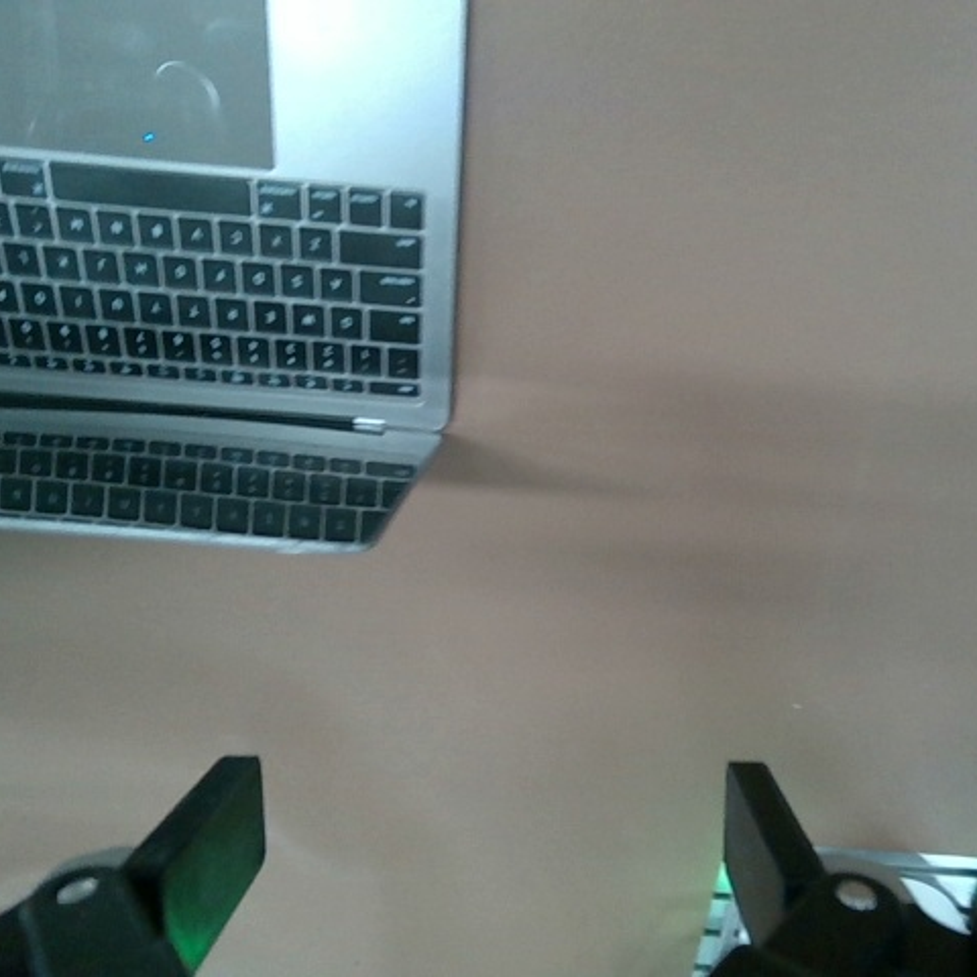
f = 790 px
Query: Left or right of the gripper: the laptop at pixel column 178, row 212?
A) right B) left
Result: B
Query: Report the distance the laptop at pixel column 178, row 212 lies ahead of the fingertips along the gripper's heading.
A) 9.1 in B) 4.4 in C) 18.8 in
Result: A
